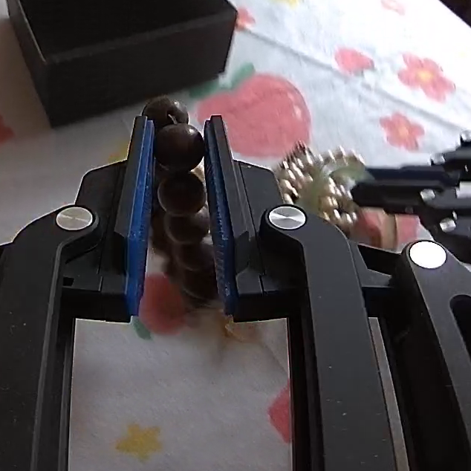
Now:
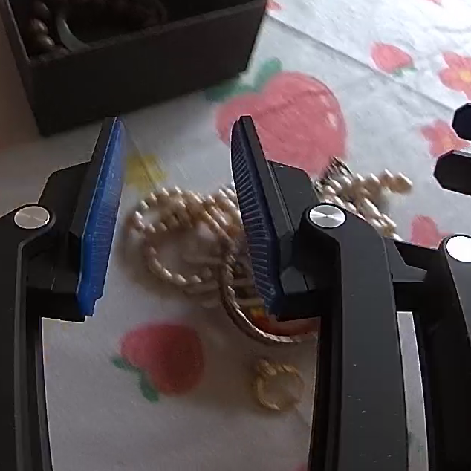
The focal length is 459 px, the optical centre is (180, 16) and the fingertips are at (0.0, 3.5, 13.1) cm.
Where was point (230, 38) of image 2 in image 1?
[209, 45]
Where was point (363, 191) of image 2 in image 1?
[326, 170]
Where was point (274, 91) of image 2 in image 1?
[247, 89]
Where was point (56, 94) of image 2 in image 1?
[65, 89]
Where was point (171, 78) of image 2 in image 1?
[159, 78]
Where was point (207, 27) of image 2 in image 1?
[187, 35]
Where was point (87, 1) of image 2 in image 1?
[88, 17]
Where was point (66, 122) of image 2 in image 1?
[73, 115]
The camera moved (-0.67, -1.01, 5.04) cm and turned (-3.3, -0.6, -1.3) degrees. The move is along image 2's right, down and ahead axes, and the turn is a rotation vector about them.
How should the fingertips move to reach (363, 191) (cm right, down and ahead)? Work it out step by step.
Match in image 1: (326, 170)
Lens distortion: too large to triangulate
Depth by eye ~ 20.7 cm
Right of the camera ~ 9.3 cm
Down from the camera ~ 8.9 cm
From the fingertips = (right, down, depth) - fingertips = (9.3, 8.9, 20.7) - (0.0, 3.5, 13.1) = (9.3, 5.4, 7.6) cm
Between the fingers? no
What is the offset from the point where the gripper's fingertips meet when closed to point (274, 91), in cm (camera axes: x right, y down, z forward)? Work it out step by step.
Match in image 1: (247, 89)
Lens distortion: small
Without the rotation = (247, 89) rotated by (3.3, 0.6, 1.3) degrees = (250, 64)
Parallax in y = 64 - 91 = -27 px
Pixels from centre = 64 - 16 = 48 px
Depth = (focal length * move down - pixels from centre * move ahead) / parallax = (459 * (-1.01) - 48 * 5.04) / (-27) = (-463.59 - 241.92) / (-27) = -705.51 / (-27) = 26.1 cm
Right of the camera ~ 5.5 cm
Down from the camera ~ 4.3 cm
From the fingertips = (right, down, depth) - fingertips = (5.5, 4.3, 26.1) - (0.0, 3.5, 13.1) = (5.5, 0.8, 13.0) cm
Between the fingers? no
